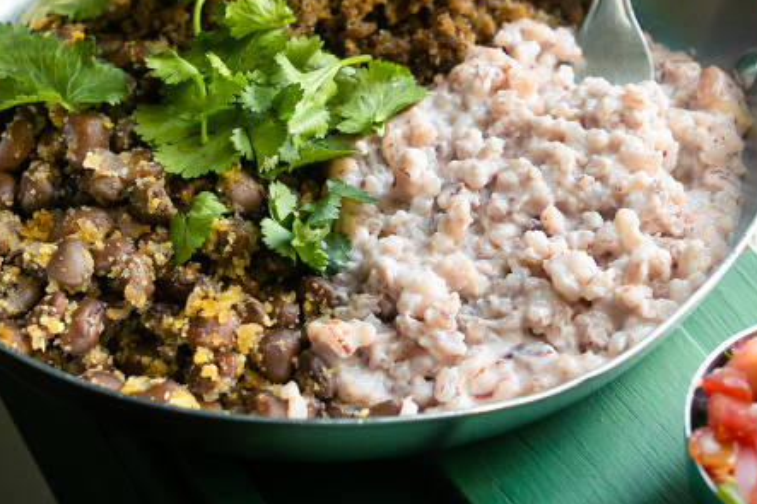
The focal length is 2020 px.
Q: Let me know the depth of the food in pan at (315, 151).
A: Roughly 0.506 m
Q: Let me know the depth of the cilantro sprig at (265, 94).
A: Roughly 0.502 m
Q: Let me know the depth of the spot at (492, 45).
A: Roughly 0.549 m
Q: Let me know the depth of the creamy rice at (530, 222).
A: Roughly 0.500 m
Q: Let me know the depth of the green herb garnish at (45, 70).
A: Roughly 0.508 m
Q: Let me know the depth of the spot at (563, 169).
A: Roughly 0.506 m
